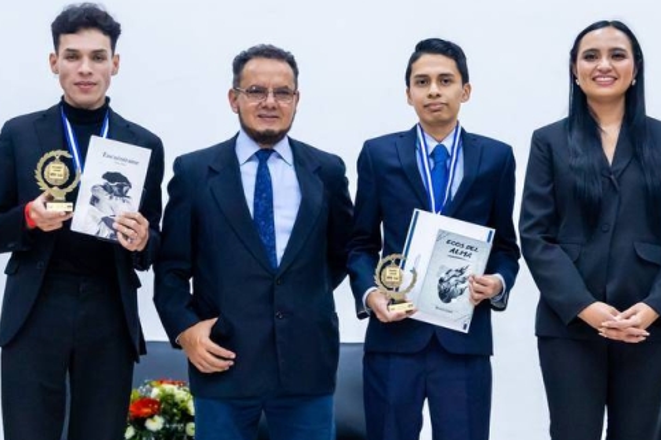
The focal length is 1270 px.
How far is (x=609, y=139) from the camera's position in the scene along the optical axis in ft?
11.3

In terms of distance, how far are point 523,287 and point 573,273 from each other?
252 centimetres

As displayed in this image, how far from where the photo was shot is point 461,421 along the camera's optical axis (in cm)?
335

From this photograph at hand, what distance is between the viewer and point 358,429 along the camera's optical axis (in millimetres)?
5112

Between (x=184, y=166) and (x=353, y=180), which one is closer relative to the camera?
(x=184, y=166)

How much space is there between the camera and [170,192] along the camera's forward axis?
3.55 meters

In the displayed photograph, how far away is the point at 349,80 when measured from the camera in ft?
19.0

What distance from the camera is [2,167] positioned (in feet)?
11.0

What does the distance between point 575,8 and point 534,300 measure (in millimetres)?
1356

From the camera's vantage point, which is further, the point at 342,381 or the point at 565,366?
the point at 342,381

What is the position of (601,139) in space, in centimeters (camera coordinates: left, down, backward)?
(-74, -22, -345)

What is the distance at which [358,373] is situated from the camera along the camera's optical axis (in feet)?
17.6

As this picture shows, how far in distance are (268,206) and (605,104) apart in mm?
962

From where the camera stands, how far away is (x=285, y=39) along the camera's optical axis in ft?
19.1

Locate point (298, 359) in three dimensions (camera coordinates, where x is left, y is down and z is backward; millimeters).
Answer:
(86, 375, -3380)

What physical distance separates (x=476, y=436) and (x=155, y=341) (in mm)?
2363

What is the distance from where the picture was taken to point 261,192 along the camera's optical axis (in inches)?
137

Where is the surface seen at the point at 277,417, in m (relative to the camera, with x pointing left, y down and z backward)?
(0.14, 0.54, -3.43)

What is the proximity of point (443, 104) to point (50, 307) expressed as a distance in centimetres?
118

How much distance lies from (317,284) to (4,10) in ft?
9.71

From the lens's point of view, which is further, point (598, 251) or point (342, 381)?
point (342, 381)
